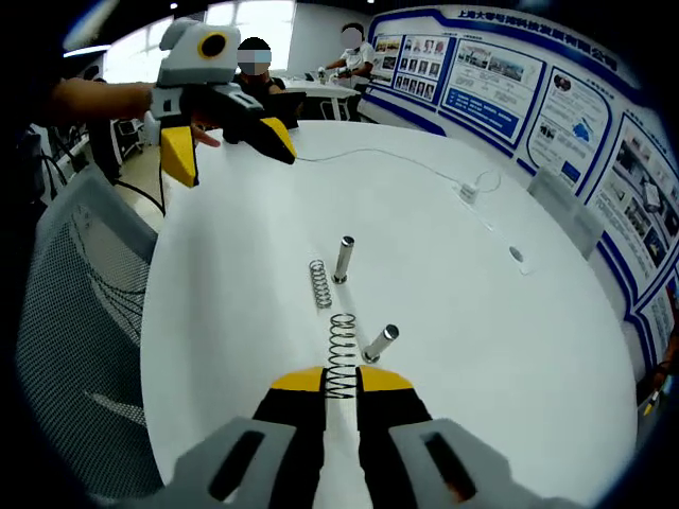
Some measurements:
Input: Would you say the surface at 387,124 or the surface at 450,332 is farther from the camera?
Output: The surface at 387,124
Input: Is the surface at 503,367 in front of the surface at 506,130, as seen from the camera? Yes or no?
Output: Yes
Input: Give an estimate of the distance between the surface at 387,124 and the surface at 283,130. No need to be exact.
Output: 3.89m
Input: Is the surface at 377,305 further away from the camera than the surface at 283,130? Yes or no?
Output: Yes
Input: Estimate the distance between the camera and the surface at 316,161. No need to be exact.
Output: 0.43m
